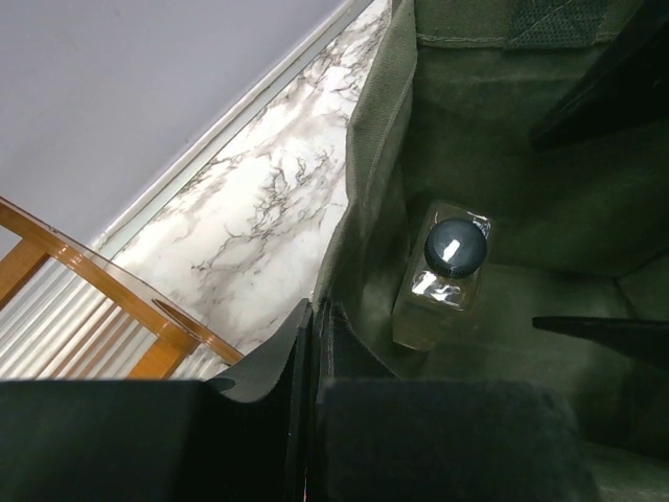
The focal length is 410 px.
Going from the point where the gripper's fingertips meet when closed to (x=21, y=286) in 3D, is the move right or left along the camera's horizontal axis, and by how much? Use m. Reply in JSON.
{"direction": "left", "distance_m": 0.207}

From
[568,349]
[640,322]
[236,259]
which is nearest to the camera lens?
[640,322]

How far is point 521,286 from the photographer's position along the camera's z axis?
40.0 centimetres

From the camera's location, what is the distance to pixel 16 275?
27.0 centimetres

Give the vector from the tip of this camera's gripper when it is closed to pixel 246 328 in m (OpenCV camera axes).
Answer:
(-0.085, 0.054, 0.263)

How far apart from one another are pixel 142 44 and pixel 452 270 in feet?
1.145

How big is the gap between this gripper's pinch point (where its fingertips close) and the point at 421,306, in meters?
0.127

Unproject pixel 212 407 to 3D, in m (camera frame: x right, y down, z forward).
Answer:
(-0.011, 0.013, 0.035)

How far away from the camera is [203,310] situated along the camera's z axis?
0.421 meters

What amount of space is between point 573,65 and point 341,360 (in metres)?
0.184

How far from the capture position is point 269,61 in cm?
52.0

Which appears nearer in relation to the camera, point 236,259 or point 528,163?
point 528,163

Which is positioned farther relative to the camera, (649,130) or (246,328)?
(246,328)

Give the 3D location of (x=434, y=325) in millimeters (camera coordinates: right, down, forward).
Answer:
(67, 48, 286)

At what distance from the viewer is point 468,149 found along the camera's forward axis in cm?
25.6

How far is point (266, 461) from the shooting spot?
56 mm

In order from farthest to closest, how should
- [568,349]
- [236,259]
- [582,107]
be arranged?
1. [236,259]
2. [568,349]
3. [582,107]

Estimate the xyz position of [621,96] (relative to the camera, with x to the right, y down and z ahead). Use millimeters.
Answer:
(108, -61, 154)

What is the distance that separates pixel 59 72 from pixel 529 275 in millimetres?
456

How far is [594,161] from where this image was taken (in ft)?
0.800

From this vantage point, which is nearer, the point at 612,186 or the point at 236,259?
the point at 612,186

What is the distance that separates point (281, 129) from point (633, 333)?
43.6 cm

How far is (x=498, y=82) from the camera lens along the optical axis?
0.672 ft

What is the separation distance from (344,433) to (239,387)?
0.045 metres

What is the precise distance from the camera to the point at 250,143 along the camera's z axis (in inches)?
19.27

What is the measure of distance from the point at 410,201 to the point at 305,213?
0.170 meters

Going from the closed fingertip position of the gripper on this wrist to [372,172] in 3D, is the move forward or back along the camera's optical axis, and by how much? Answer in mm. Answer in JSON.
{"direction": "forward", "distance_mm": 19}
